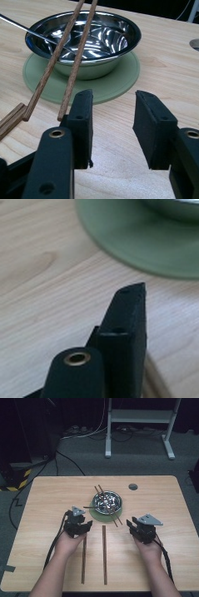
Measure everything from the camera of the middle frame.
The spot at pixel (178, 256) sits 7.7 in from the camera.
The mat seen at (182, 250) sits 7.7 in from the camera.
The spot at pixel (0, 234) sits 8.8 in from the camera.
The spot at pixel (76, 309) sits 7.4 in from the camera.
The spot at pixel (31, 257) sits 8.3 in from the camera.
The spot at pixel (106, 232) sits 8.3 in from the camera.
